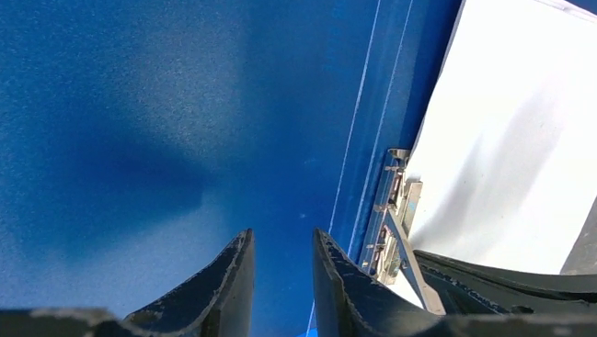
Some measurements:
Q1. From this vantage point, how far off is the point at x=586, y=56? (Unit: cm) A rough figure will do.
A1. About 27 centimetres

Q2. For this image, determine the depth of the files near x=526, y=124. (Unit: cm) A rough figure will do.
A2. About 27 centimetres

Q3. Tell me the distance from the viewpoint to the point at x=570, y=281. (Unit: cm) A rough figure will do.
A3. About 19 centimetres

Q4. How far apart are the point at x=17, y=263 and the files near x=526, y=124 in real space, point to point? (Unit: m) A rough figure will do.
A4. About 0.29 metres

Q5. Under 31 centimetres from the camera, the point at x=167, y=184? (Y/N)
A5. Y

